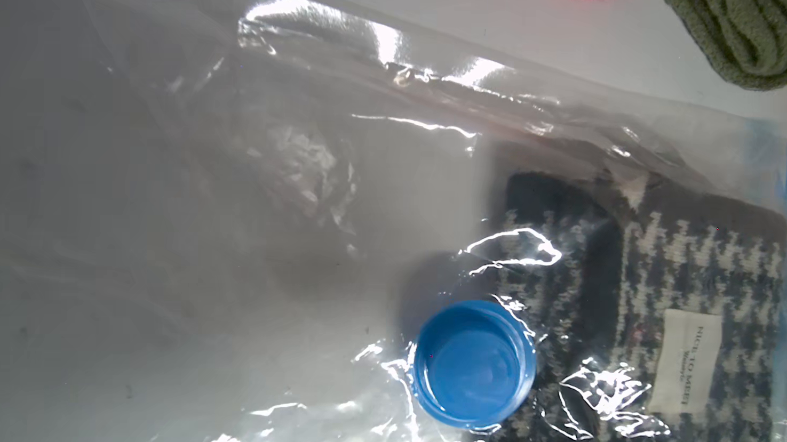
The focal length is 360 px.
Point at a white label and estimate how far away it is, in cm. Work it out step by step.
Pixel: (691, 344)
Endpoints: (677, 412), (695, 313)
Size in the image = √((695 - 677)² + (412 - 313)²) = 101 px
Actual size ≈ 4.6 cm
Depth = focal length · actual size / size in the image = 360 · 4.6 / 101 = 16.4 cm
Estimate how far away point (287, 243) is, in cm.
13.8
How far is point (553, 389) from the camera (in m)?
0.160
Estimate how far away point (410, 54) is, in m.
0.153
